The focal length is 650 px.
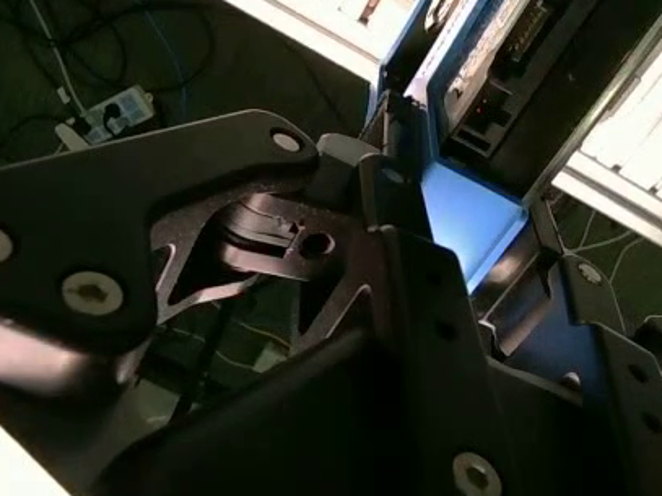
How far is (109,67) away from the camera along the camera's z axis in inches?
55.20

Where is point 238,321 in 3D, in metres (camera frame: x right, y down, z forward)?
(-0.234, 0.187, 1.698)

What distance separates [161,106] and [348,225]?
1404 millimetres

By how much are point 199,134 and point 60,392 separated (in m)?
0.047

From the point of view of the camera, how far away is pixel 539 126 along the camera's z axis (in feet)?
0.409

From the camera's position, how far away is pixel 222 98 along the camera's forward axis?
55.26 inches

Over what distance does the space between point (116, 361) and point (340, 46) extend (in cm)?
45.3

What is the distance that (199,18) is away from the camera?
1322mm

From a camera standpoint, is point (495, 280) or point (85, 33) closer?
point (495, 280)

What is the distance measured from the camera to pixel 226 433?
2.65 inches

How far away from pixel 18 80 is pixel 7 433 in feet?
5.140

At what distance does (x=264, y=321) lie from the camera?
168.8cm

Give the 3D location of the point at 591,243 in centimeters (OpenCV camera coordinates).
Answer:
(62.3, -1.1, 148.6)

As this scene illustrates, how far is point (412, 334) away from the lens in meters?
0.081

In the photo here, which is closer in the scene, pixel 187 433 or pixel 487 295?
pixel 187 433

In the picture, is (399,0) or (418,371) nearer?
(418,371)

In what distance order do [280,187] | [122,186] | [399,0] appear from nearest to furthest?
[122,186], [280,187], [399,0]

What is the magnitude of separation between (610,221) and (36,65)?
4.345ft

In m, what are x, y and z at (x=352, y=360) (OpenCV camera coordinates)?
(0.003, 0.014, 0.082)

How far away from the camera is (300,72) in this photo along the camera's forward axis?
1350 millimetres

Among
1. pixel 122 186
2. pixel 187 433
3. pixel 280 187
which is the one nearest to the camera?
pixel 187 433

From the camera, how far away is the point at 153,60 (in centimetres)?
138.2
